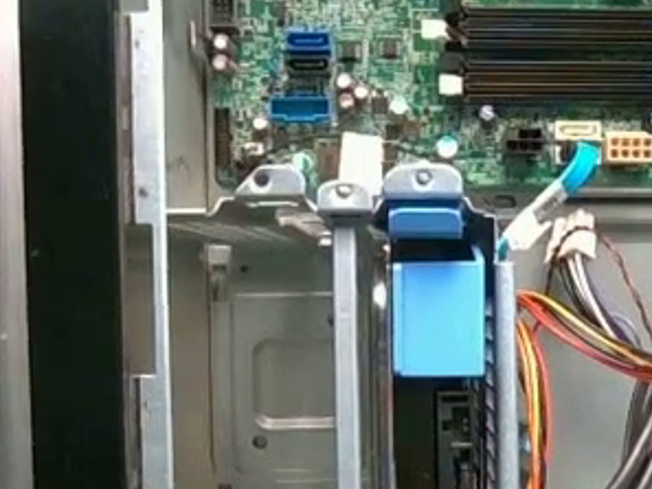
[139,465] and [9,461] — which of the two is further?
[9,461]

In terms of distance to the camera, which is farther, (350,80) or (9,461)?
(9,461)

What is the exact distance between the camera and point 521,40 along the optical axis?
333 mm

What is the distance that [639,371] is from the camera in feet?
0.920

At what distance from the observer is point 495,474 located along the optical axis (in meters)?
0.203

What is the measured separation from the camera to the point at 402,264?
198mm

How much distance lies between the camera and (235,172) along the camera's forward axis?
348 millimetres

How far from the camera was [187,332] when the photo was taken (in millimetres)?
321

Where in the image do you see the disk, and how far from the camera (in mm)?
(446, 481), 198 mm

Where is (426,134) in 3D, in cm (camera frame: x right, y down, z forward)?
(4.0, -4.2, 34.0)

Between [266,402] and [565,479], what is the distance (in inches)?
5.01

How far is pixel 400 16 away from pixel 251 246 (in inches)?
4.25

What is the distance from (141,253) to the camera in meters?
0.192

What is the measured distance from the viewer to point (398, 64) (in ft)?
1.124

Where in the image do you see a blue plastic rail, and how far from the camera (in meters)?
(437,314), 0.196 meters

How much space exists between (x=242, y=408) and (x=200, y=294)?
1.98 inches

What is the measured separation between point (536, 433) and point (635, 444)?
0.035 metres

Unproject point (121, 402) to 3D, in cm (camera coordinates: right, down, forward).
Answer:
(-4.1, 3.3, 18.5)

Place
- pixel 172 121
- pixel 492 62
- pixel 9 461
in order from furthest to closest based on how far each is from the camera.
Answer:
pixel 9 461 > pixel 492 62 > pixel 172 121
